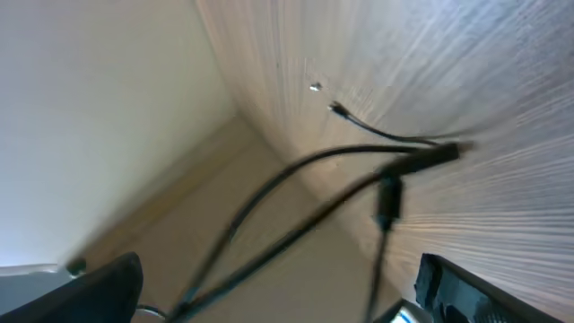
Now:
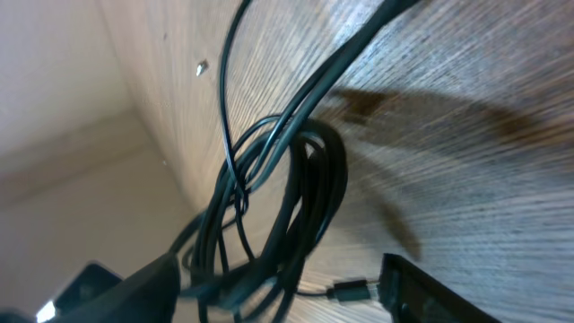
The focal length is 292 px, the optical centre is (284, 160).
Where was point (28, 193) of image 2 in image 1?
[188, 195]
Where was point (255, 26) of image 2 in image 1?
[359, 63]
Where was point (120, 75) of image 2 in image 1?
[228, 92]
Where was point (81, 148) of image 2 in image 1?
[212, 155]
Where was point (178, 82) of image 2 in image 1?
[291, 95]
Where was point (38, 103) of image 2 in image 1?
[182, 129]
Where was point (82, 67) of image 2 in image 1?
[204, 95]
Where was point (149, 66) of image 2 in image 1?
[261, 85]
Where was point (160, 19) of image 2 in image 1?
[273, 56]
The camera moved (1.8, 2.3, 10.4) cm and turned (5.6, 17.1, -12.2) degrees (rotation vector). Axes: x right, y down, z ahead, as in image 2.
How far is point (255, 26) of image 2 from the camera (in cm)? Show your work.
In image 1: (359, 63)
Lens distortion: small
With the camera's turn undone = (359, 63) rotated by (-5.6, -17.1, 12.2) degrees = (285, 105)
Shift in y = 105 − 26 = 79 px
Pixels from centre = 105 − 160 = -55 px
Depth = (focal length × move down − pixels from centre × move ahead) / shift = (292 × 2.3 − (-55) × 10.4) / 79 = (671.6 − (-572)) / 79 = 1243.6 / 79 = 15.7 cm
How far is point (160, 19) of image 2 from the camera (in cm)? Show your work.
In image 1: (273, 56)
Lens distortion: small
With the camera's turn undone = (273, 56) rotated by (-5.6, -17.1, 12.2) degrees = (205, 74)
Shift in y = 74 − 19 = 55 px
Pixels from centre = 74 − 160 = -86 px
Depth = (focal length × move down − pixels from centre × move ahead) / shift = (292 × 2.3 − (-86) × 10.4) / 55 = (671.6 − (-894.4)) / 55 = 1566 / 55 = 28.5 cm
